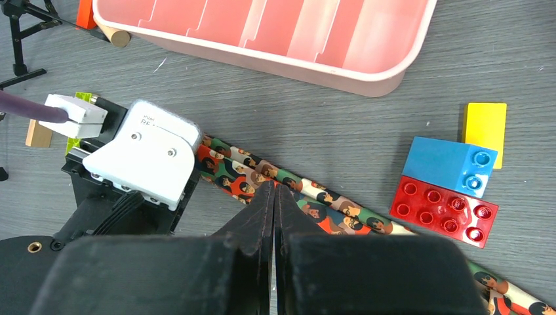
Prompt: which way to nudge the arm for the small wooden block seen at [39, 134], left or right
Response: Left.

Prompt: How far would the fingers have to move in a straight line to touch the blue block seen at [452, 165]? Answer in cm.
Response: 12.4 cm.

Prompt: Along the gripper's forward direction, how far do the fingertips have left to the pink basket seen at [338, 44]? Answer in cm.
Response: 15.8 cm.

Prompt: Work out how far left or right the red block seen at [452, 213] is from the claw. Answer in cm.
Response: Right: 12.4 cm.

Prompt: Along the approach direction, how far is the red block seen at [452, 213] past the fingertips? Answer in cm.
Response: 1.3 cm.

Prompt: The pink basket seen at [338, 44] is to the right of the end effector, true? Write 1 for yes and 0 for no.
Response: 1

Prompt: How far in front of the end effector tip, along its axis, is the small wooden block seen at [39, 134]? Answer in cm.
Response: 20.2 cm.

